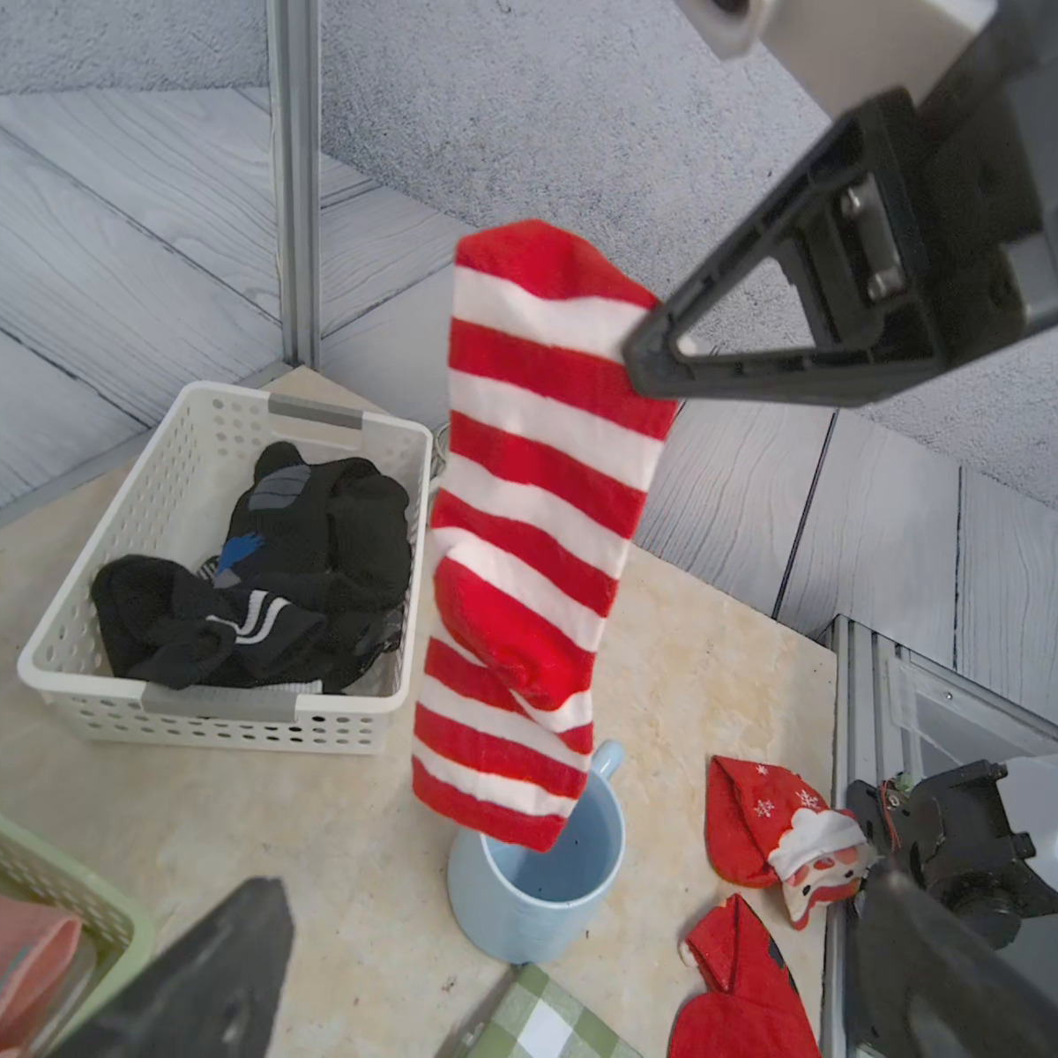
1. From the image, estimate how long the red-and-white striped sock seen at 557,438 really is. Round it.
It's about 0.21m long.
2. Range to the red-and-white striped sock seen at 557,438? Round it.
It's 0.19m away.
